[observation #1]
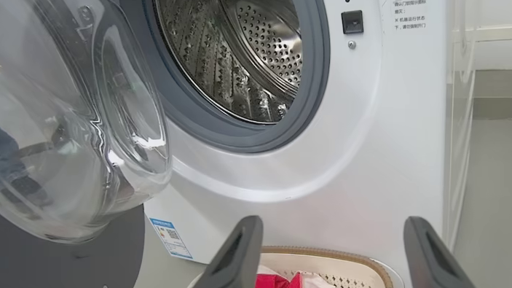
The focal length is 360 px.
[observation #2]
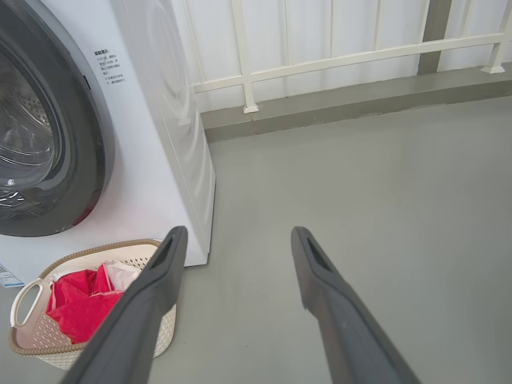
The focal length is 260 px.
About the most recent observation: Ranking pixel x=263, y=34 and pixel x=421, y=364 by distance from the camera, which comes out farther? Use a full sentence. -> Comparing pixel x=263, y=34 with pixel x=421, y=364, the object at greater depth is pixel x=263, y=34.
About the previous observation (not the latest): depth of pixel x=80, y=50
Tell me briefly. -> The camera is separated from pixel x=80, y=50 by 34.6 centimeters.
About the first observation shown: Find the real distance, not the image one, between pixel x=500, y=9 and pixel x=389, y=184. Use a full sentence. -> In the real scene, pixel x=500, y=9 and pixel x=389, y=184 are separated by 81.4 centimeters, point to point.
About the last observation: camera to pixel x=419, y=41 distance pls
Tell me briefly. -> The distance from the camera to pixel x=419, y=41 is 114.4 centimeters.
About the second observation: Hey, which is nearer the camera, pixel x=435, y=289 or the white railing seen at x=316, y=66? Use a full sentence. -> Between pixel x=435, y=289 and the white railing seen at x=316, y=66, the one that comes first in depth is pixel x=435, y=289.
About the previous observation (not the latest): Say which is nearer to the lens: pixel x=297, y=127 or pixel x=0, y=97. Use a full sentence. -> Between pixel x=297, y=127 and pixel x=0, y=97, the one closer to the camera is pixel x=0, y=97.
